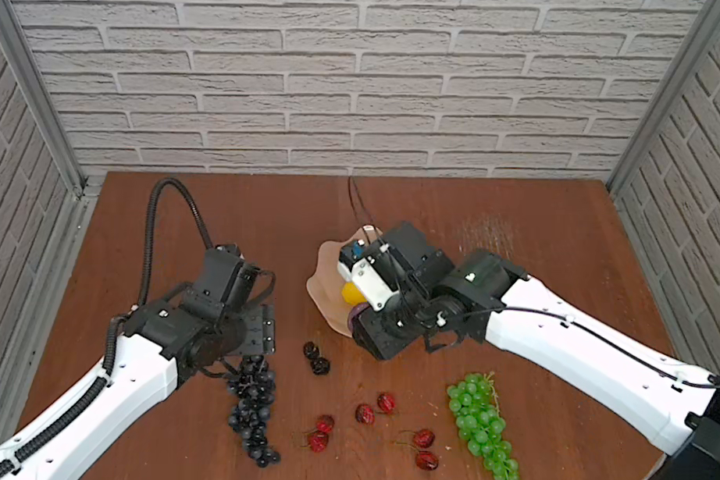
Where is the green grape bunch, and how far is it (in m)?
(475, 400), 0.884 m
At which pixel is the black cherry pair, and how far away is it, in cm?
(320, 365), 94.4 cm
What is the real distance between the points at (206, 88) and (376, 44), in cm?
33.9
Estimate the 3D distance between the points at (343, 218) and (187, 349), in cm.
66.9
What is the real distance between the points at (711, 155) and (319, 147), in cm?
72.7
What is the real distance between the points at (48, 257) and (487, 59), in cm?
95.4
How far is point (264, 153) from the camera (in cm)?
122.7
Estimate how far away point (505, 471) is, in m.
0.837
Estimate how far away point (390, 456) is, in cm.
88.7
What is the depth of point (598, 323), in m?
0.510
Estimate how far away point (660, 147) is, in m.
1.140
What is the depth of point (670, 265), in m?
1.107
